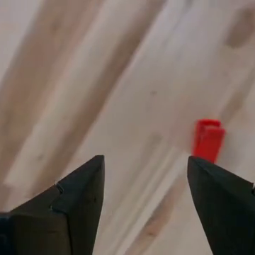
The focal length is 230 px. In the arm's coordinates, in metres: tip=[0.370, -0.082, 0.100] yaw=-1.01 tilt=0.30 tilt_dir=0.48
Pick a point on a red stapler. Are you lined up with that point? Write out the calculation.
Red stapler: pixel (207, 139)
Spot straight below the gripper: (134, 145)
Error right in the image ≈ 0.058 m
Error up in the image ≈ 0.007 m
Image right, in the arm's axes = (cos(yaw), sin(yaw)) = (cos(-1.01), sin(-1.01)) = (0.532, -0.847)
Image up, in the arm's axes = (-sin(yaw), cos(yaw)) = (0.847, 0.532)
Move = error right × image right + error up × image up = 0.058 × (0.532, -0.847) + 0.007 × (0.847, 0.532) = (0.037, -0.045) m
New position = tip + move = (0.370, -0.082) + (0.037, -0.045) = (0.407, -0.127) m
Distance to move = √(0.037² + (-0.045)²) = 0.058 m
Lined up (within 0.02 m)? 0.058 ≥ 0.02, so no
